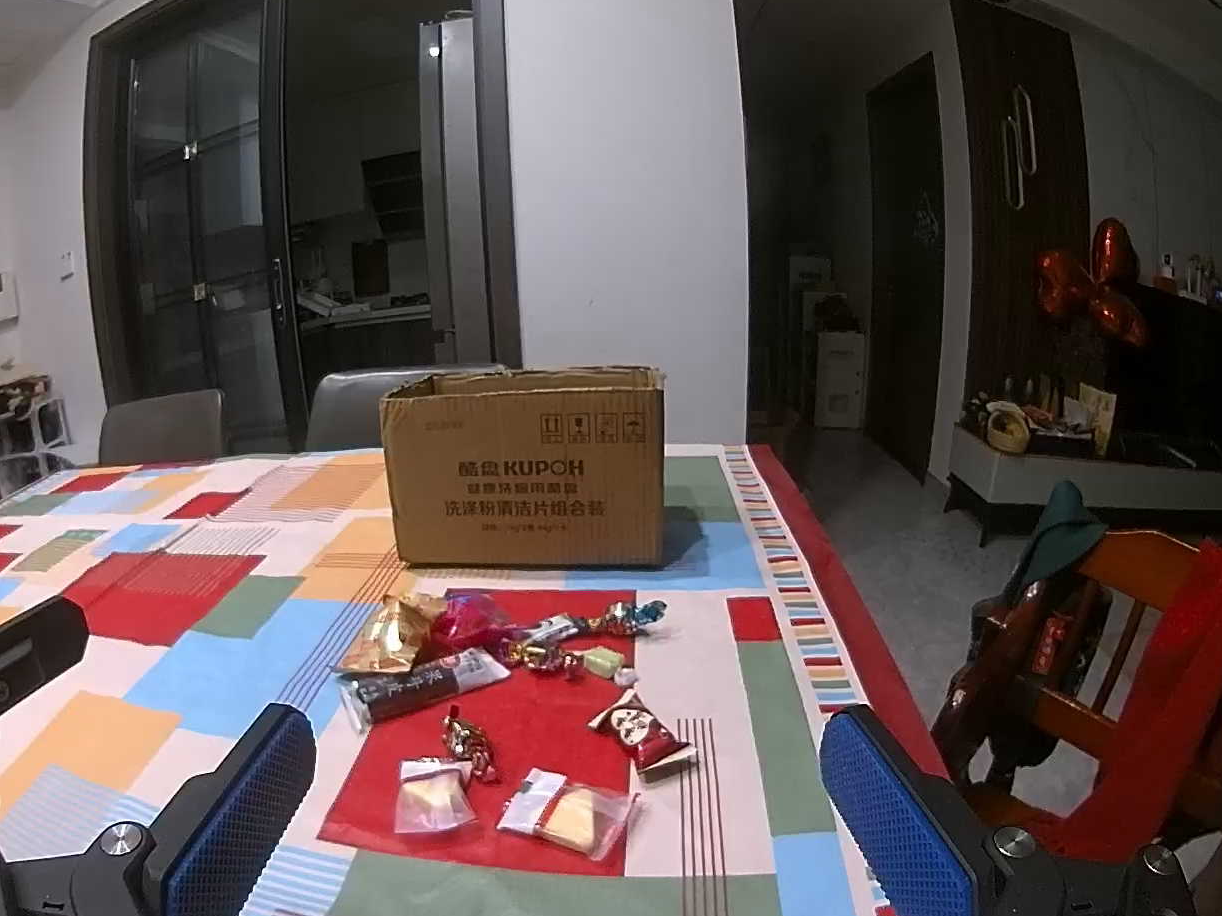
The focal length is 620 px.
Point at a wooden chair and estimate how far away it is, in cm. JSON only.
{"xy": [1071, 714], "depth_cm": 41.8}
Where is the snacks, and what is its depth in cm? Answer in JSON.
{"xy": [471, 747], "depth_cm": 32.2}
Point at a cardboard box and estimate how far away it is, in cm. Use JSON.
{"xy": [525, 481], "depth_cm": 50.0}
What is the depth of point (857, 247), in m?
3.267
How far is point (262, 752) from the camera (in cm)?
8.9
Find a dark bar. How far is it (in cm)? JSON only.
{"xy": [420, 686], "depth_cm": 37.1}
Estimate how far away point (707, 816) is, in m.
0.282
